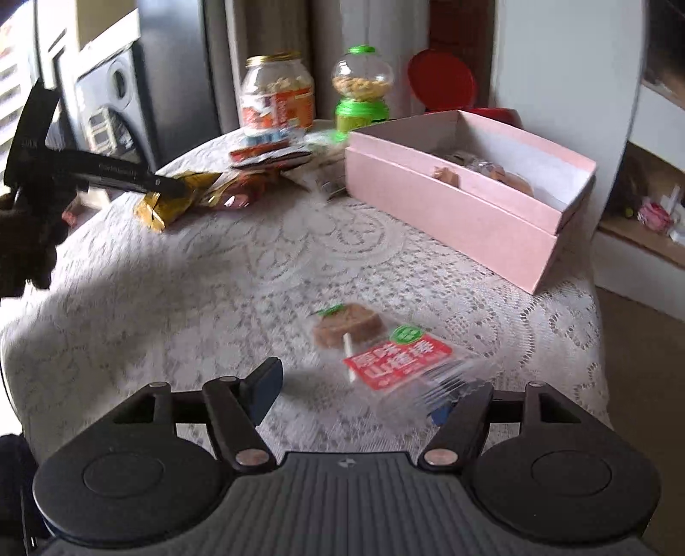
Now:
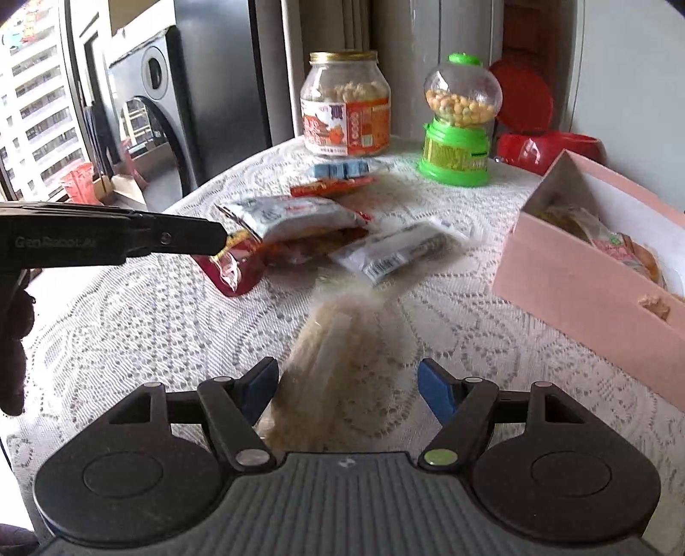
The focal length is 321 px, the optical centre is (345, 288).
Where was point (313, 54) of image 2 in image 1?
[250, 59]
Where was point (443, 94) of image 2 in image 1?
[344, 78]
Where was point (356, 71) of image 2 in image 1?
[284, 68]
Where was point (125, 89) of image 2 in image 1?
[91, 101]
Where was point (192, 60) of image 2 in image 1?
[154, 71]
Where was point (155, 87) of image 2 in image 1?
[120, 96]
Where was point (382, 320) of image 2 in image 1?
[284, 220]
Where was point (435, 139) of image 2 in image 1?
[342, 113]
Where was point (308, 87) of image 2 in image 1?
[246, 85]
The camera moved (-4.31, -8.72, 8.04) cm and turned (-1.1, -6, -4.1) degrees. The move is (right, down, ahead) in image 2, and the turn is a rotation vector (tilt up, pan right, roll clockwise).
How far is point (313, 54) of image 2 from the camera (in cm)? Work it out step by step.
In image 1: (250, 59)
Lens distortion: too large to triangulate
Depth by eye: about 32.2 cm
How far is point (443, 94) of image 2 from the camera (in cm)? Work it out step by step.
In image 1: (344, 78)
Lens distortion: too large to triangulate
Depth by eye: about 27.6 cm
